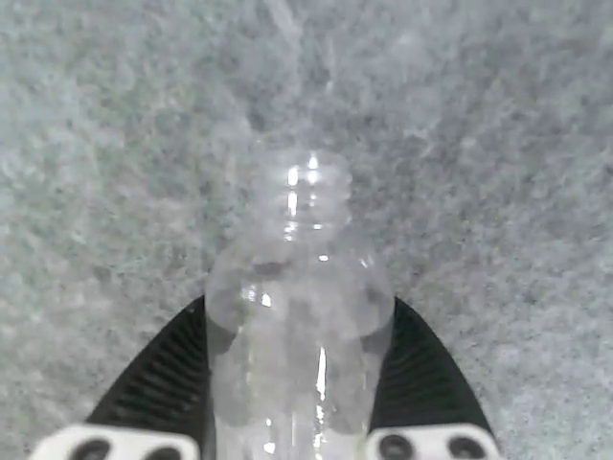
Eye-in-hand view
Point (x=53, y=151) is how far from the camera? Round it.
10 centimeters

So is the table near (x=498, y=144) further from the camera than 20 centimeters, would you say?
no

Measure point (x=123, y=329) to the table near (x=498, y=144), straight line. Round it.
11 centimeters

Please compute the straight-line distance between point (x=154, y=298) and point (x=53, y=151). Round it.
4 centimeters

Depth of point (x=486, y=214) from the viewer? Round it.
11 centimeters

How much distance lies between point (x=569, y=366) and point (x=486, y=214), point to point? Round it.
6 centimeters

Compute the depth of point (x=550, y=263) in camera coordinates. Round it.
12 centimeters

